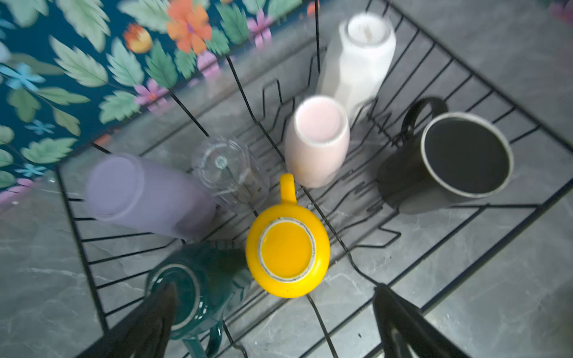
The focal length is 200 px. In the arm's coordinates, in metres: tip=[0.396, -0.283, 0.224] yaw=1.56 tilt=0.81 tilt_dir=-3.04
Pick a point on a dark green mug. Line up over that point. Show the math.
Dark green mug: pixel (213, 269)
Going straight down, the gripper lands at: (283, 279)
Offset right in the image ≈ -0.063 m
Offset up in the image ≈ 0.007 m
Image right, in the arm's axes = (cos(yaw), sin(yaw)) = (cos(1.56), sin(1.56)) = (0.011, 1.000)
Image up, in the arm's axes = (-sin(yaw), cos(yaw)) = (-1.000, 0.011)
Move = offset right × image right + offset up × image up = -0.063 × (0.011, 1.000) + 0.007 × (-1.000, 0.011) = (-0.008, -0.063) m
Goal = tip + move = (0.396, -0.283) + (-0.008, -0.063) = (0.388, -0.346) m
Length of the move = √((-0.008)² + (-0.063)²) = 0.064 m
Lined up before moving (within 0.02 m)? 0.064 ≥ 0.02, so no
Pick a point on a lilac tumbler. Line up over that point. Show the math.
Lilac tumbler: pixel (145, 195)
Going straight down, the gripper lands at: (283, 279)
Offset right in the image ≈ -0.121 m
Offset up in the image ≈ 0.066 m
Image right, in the arm's axes = (cos(yaw), sin(yaw)) = (cos(1.56), sin(1.56)) = (0.011, 1.000)
Image up, in the arm's axes = (-sin(yaw), cos(yaw)) = (-1.000, 0.011)
Move = offset right × image right + offset up × image up = -0.121 × (0.011, 1.000) + 0.066 × (-1.000, 0.011) = (-0.067, -0.120) m
Goal = tip + move = (0.396, -0.283) + (-0.067, -0.120) = (0.329, -0.403) m
Length of the move = √((-0.067)² + (-0.120)²) = 0.137 m
Lined up before moving (within 0.02 m)? 0.137 ≥ 0.02, so no
